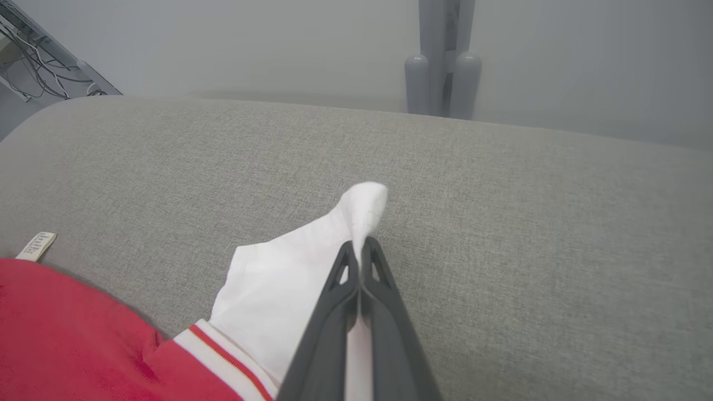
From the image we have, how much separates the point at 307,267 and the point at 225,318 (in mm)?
53

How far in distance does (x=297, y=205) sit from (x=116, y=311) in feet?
0.428

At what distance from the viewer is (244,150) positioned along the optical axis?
0.222 meters

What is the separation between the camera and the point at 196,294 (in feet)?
0.529

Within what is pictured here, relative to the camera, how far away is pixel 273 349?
13.2 cm

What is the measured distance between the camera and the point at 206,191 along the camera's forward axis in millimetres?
209

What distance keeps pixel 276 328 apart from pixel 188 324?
5.8cm

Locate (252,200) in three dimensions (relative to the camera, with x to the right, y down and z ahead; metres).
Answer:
(-0.071, -0.014, 0.189)

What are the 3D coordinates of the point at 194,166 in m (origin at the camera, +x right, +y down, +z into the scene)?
(-0.135, -0.046, 0.229)

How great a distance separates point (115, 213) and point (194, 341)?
16.0cm

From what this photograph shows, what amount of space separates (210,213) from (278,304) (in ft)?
0.323

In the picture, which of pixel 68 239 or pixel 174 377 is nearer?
pixel 174 377

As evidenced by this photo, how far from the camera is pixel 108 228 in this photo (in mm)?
220

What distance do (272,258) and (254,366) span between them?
53 millimetres

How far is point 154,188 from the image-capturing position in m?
0.228

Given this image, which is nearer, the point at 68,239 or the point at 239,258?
the point at 239,258

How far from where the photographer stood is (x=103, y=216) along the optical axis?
22.9 cm

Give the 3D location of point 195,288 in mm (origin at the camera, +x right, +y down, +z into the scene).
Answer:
(-96, 40, 164)

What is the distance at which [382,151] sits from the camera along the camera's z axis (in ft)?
0.600

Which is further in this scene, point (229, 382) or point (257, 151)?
point (257, 151)

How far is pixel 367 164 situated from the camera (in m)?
0.180
